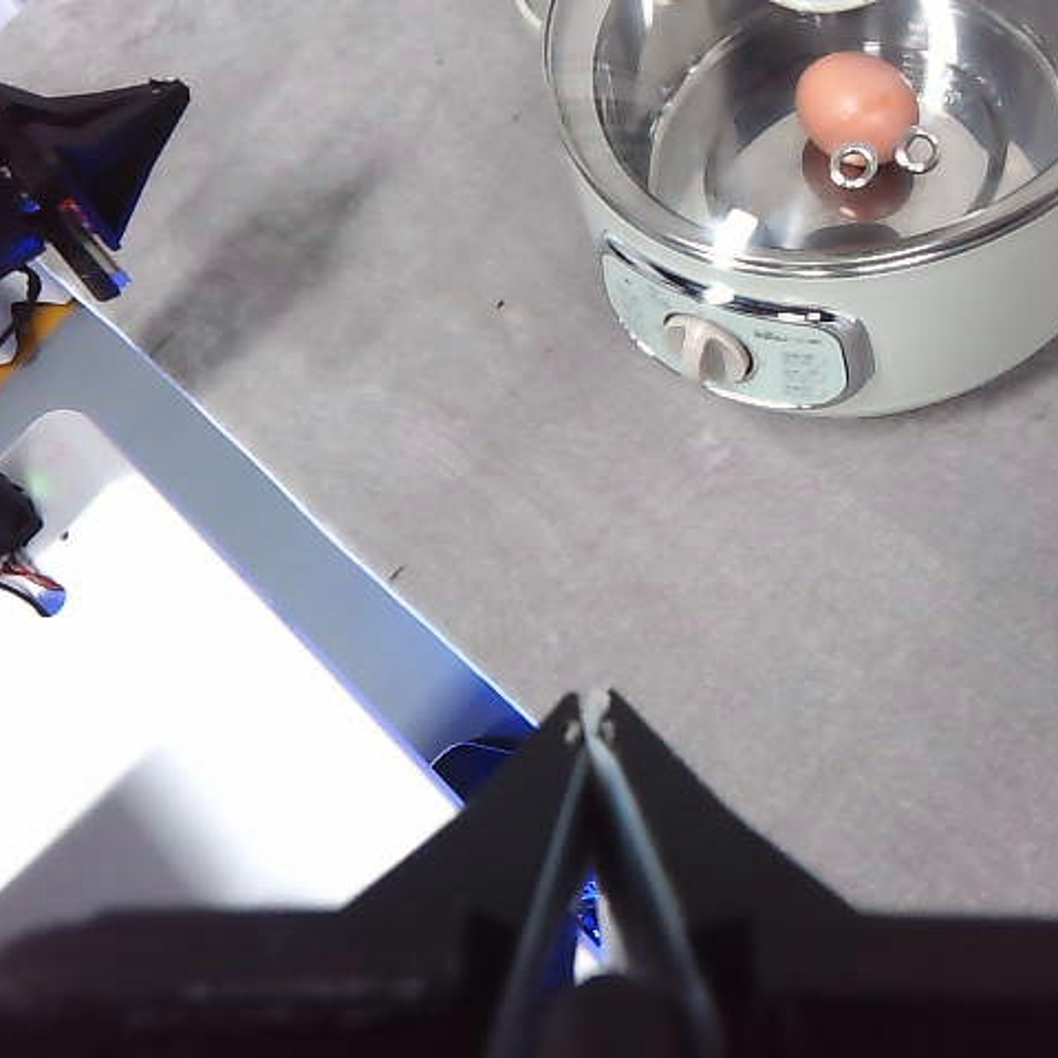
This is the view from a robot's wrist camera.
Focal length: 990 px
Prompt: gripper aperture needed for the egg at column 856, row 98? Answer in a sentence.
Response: To grasp the egg at column 856, row 98, the gripper must open about 5.2 centimetres.

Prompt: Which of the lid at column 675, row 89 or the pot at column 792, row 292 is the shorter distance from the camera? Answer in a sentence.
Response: Measured from the camera, the closer of the lid at column 675, row 89 and the pot at column 792, row 292 is the pot.

